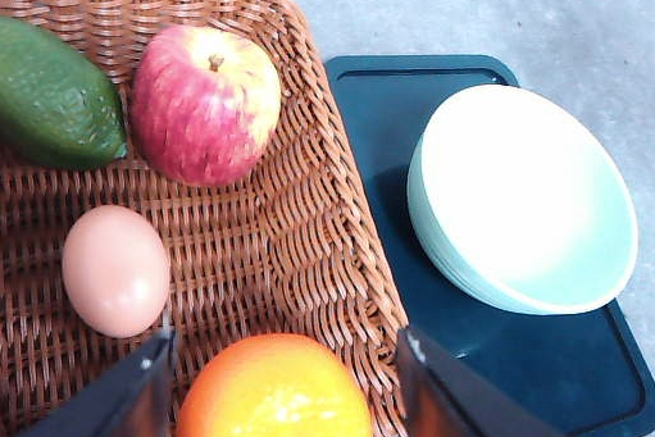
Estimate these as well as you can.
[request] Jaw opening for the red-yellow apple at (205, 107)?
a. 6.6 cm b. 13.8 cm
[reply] a.
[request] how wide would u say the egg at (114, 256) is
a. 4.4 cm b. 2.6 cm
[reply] a.
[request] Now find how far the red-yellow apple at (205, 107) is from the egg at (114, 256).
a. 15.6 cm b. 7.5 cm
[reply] b.
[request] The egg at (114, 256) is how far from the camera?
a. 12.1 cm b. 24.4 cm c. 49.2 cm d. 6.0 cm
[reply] b.
